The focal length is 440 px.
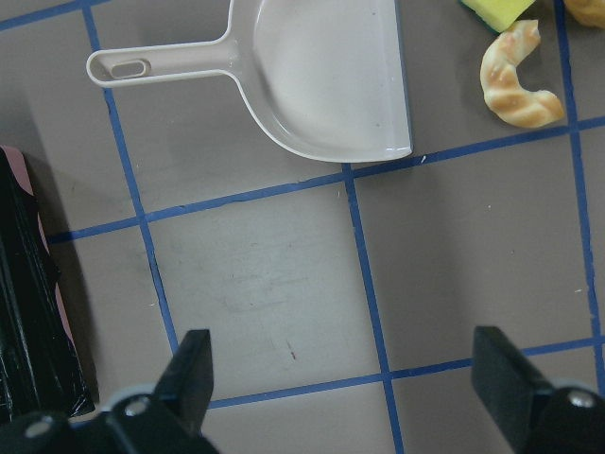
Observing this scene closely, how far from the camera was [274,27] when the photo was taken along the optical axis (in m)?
0.456

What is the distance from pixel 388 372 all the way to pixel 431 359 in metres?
0.050

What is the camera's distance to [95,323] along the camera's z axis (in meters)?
0.524

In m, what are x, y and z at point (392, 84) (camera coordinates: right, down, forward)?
(0.086, -0.146, 0.458)

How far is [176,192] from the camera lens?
1.618 feet

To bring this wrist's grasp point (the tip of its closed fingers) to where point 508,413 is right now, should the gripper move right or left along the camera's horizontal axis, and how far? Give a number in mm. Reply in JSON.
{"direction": "right", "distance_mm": 42}

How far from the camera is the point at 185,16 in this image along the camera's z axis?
463 mm

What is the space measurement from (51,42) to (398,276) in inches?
17.97

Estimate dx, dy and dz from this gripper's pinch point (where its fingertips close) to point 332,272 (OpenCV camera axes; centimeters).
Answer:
(1.3, 1.4, 33.7)

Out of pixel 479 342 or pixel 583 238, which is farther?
pixel 583 238

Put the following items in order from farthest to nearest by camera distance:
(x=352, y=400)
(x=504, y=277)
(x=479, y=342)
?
(x=352, y=400)
(x=504, y=277)
(x=479, y=342)

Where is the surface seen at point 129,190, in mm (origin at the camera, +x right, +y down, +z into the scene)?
(-203, -39, 496)

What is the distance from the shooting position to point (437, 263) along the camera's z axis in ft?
1.596

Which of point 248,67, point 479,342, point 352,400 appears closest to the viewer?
point 479,342

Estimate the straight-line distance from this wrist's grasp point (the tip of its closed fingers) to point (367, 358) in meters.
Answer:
0.372

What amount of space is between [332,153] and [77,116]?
28.4cm

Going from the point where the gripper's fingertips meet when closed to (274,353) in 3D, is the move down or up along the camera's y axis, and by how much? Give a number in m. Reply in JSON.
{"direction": "down", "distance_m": 0.110}

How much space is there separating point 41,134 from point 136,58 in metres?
0.183

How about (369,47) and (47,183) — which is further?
(47,183)

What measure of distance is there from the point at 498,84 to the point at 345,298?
272mm

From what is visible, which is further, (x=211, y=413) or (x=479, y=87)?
(x=211, y=413)

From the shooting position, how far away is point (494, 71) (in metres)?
0.430

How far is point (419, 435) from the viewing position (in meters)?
0.519

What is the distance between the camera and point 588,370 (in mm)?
494

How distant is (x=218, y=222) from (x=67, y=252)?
18.3 centimetres

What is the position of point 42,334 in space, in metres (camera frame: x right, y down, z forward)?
(-0.286, 0.116, 0.471)

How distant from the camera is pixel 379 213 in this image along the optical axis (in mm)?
482
